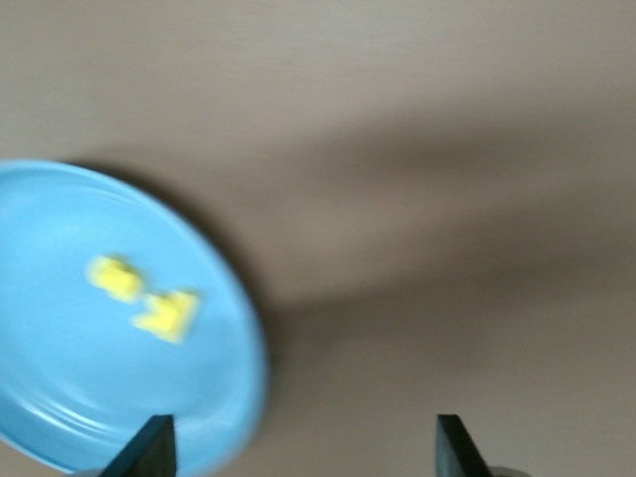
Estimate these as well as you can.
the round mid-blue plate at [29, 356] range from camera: 27 centimetres
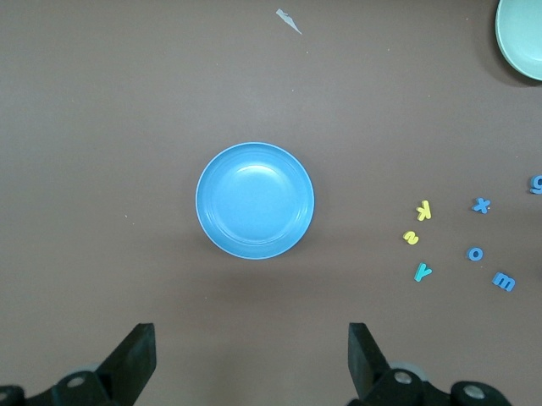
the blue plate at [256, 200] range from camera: 56 centimetres
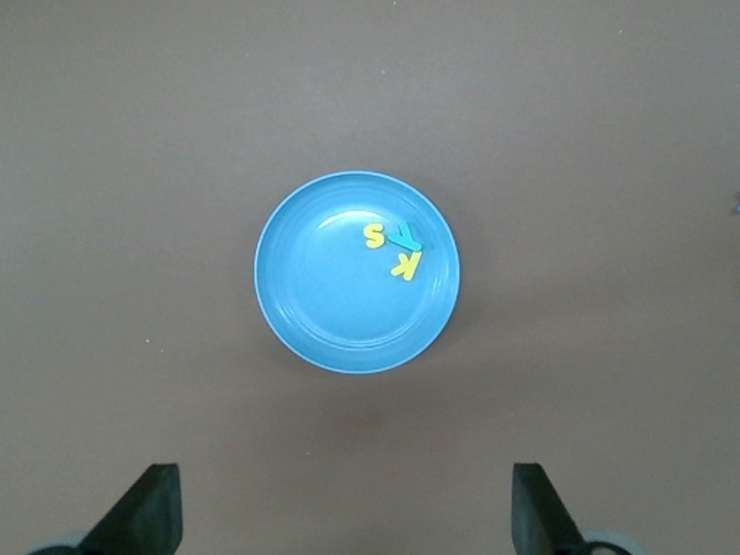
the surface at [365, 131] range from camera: 55 centimetres
